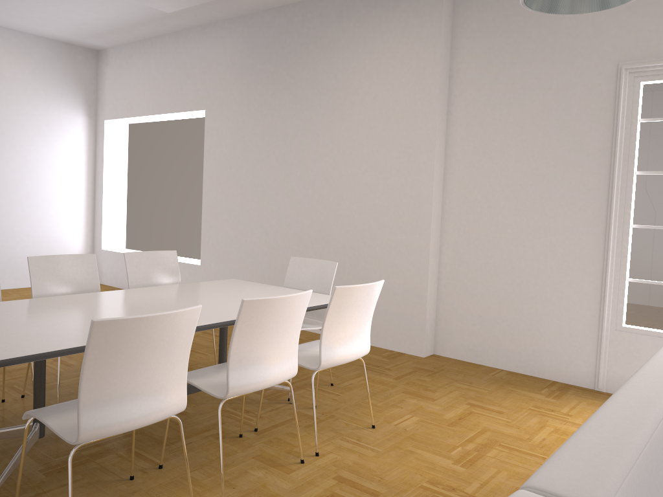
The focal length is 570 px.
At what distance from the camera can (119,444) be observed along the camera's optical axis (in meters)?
3.13

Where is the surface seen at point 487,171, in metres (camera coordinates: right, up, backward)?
(1.36, 0.57, -5.03)

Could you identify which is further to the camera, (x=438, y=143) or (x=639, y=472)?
(x=438, y=143)

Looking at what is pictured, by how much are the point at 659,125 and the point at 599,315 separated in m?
1.49

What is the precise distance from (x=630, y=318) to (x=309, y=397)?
8.26ft

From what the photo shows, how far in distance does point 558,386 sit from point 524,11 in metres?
3.09

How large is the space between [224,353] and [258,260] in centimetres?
280

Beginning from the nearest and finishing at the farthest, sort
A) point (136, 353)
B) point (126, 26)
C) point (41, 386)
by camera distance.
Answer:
point (136, 353)
point (41, 386)
point (126, 26)

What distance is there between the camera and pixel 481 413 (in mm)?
3860

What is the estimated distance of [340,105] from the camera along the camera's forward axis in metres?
5.79

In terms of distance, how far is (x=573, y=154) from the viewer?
4.57 metres

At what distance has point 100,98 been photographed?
861 cm

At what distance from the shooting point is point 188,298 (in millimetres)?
3670

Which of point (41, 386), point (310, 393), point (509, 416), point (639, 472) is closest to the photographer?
point (639, 472)

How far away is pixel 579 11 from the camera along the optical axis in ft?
8.33

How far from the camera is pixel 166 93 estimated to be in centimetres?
758

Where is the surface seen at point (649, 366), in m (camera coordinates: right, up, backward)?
(1.09, -0.45, -1.96)

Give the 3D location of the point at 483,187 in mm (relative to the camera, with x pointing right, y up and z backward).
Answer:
(1336, 427, -5051)

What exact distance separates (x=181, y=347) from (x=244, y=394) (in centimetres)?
55

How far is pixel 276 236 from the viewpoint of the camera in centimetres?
638

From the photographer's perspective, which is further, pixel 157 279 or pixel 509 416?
pixel 157 279

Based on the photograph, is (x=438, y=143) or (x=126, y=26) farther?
(x=126, y=26)

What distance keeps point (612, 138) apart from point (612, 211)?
1.84 ft
